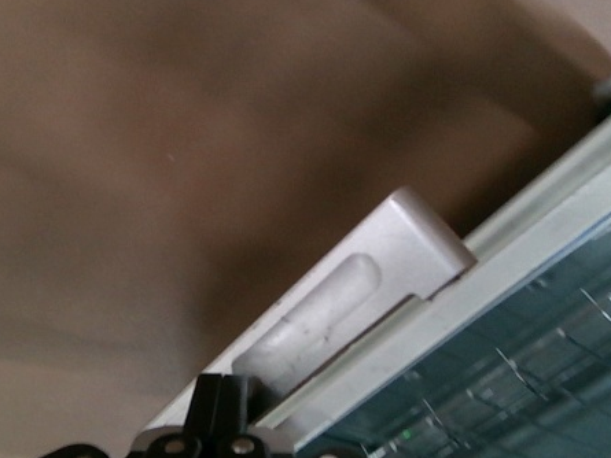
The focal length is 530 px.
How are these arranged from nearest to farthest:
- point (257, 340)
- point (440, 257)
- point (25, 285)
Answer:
point (440, 257)
point (257, 340)
point (25, 285)

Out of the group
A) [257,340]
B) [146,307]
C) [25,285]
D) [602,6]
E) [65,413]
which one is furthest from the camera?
[65,413]

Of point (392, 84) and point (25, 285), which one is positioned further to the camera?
point (25, 285)

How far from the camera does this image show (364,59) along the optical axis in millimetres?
230

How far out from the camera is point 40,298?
0.274 m

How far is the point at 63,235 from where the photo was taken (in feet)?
0.824

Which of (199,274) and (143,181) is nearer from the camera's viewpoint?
(143,181)

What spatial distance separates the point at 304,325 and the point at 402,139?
12.4cm

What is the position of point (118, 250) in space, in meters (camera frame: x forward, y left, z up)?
(0.266, 0.096, -0.011)

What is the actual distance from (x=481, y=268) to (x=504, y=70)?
9.3 cm

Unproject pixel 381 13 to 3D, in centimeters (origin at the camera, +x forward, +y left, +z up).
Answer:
(21.8, -3.1, 8.9)

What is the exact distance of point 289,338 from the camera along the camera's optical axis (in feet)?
0.596

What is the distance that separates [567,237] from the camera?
0.233m

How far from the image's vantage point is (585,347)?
1.014ft

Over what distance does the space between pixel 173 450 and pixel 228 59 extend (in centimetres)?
15.9

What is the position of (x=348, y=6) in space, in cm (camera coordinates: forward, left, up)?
(21.3, -1.7, 9.1)

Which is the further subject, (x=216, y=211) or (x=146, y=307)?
(x=146, y=307)

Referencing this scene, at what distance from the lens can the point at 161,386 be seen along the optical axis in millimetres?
350

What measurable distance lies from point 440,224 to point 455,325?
0.084m

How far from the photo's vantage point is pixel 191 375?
34.9 centimetres

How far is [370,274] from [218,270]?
14.3cm

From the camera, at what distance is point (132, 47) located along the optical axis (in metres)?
0.202

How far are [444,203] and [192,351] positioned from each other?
177 mm
